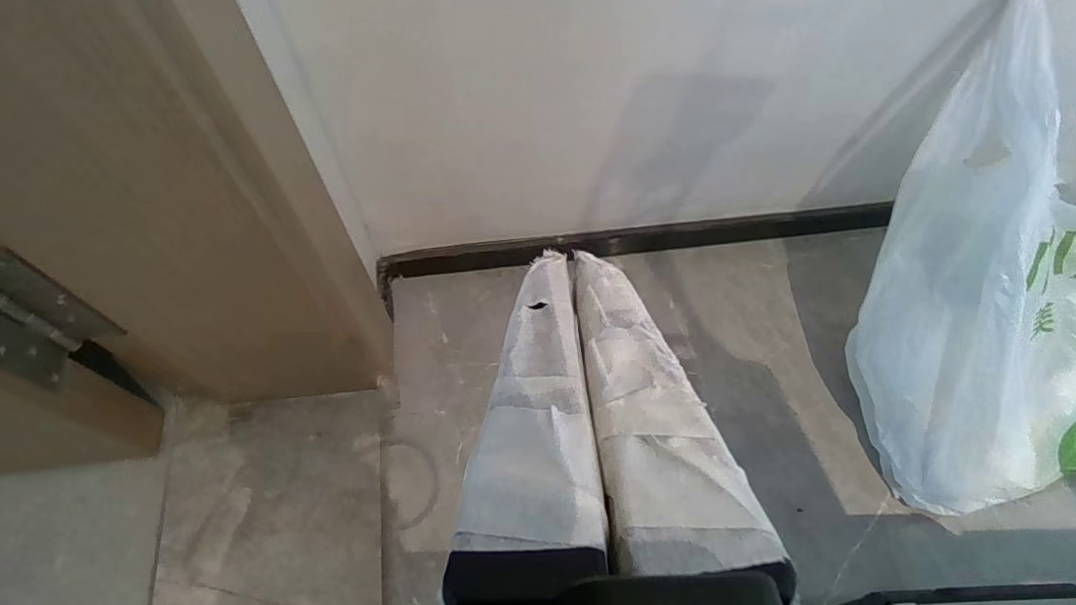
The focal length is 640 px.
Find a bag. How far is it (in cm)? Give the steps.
Location: (993, 369)
Edge pixels: (992, 40), (992, 504)
Size in the image = 504 − 40 = 464 px
Actual size ≈ 43.3 cm
Depth = focal length × actual size ÷ size in the image = 640 × 43.3 ÷ 464 = 59.7 cm
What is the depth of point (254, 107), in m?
0.390
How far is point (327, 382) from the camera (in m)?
0.719
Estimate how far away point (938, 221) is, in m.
0.592
